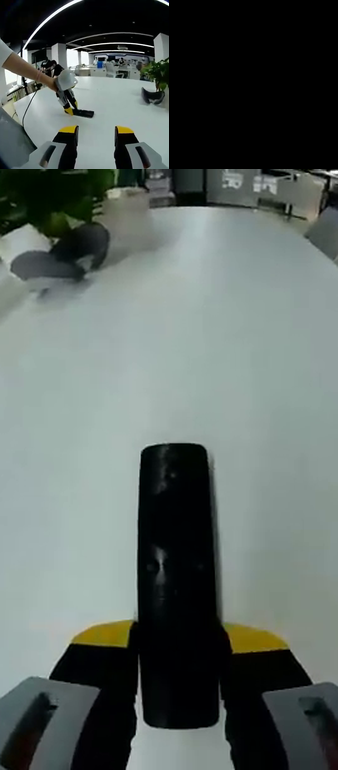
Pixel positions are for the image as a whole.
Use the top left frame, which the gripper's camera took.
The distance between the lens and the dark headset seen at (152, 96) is 323 mm.
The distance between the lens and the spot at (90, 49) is 5277 mm.
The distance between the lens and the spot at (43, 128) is 247 mm.
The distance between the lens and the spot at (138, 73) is 2042 mm.
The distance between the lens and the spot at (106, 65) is 2215 mm.
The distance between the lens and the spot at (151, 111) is 248 mm.
